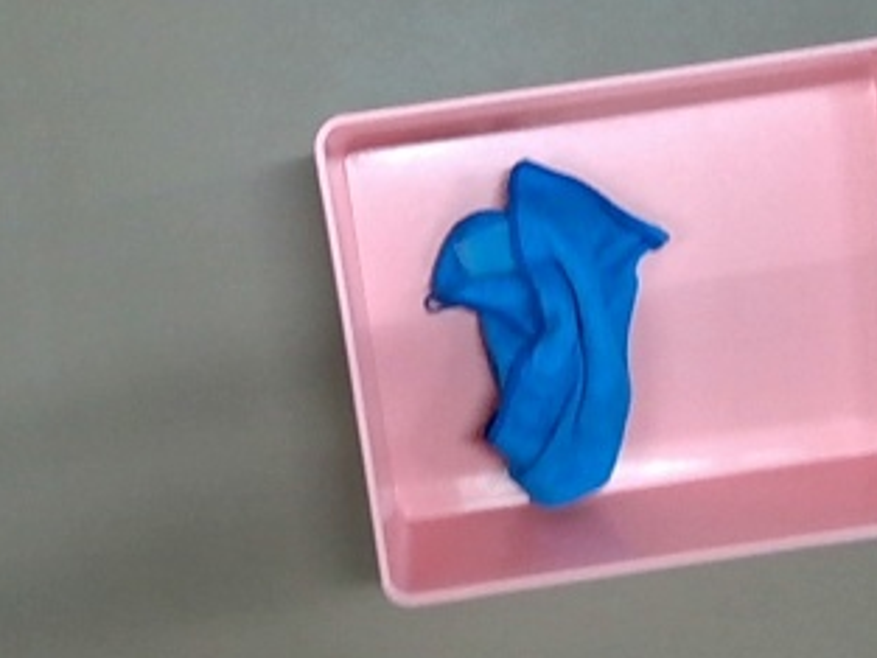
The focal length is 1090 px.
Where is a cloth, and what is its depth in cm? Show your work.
Location: (547, 264)
Edge pixels: (504, 459), (567, 177)
Apparent size = √((567 - 504)² + (459 - 177)²) = 289 px
True size ≈ 15.9 cm
Distance from the camera = focal length × true size / apparent size = 1090 × 15.9 / 289 = 60.0 cm
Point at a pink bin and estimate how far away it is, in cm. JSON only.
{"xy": [819, 340], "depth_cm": 61.8}
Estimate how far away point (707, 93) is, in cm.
57.5
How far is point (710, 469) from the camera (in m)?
0.631
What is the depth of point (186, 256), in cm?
60.7
